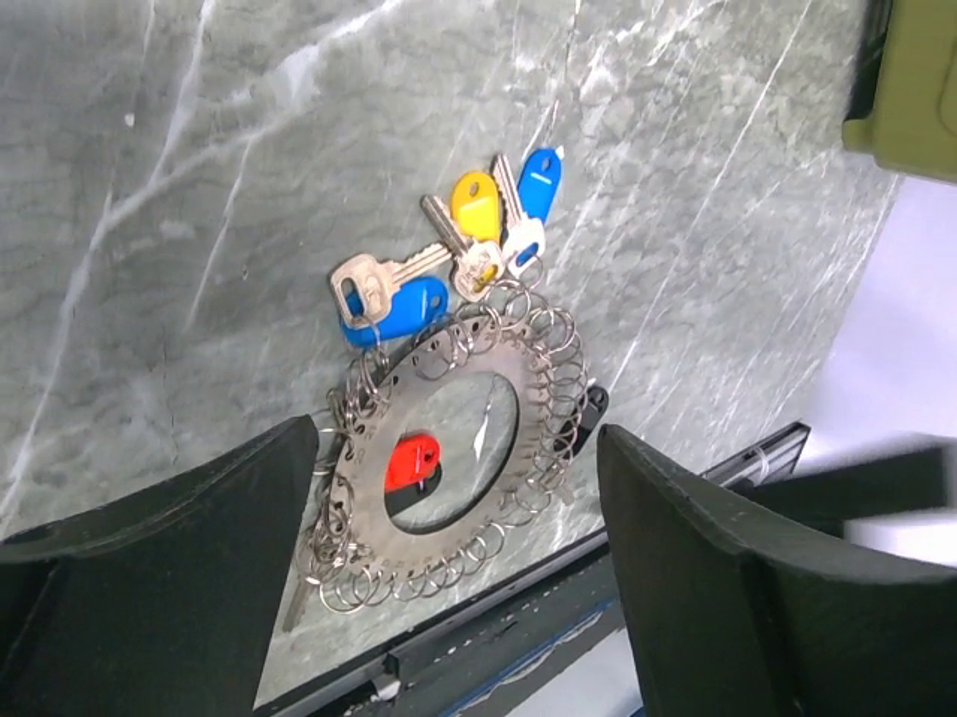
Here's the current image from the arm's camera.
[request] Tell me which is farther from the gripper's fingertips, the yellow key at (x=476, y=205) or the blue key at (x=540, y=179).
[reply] blue key
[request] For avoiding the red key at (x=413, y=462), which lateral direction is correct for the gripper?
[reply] right
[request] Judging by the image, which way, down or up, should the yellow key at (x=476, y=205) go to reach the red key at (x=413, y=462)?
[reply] down
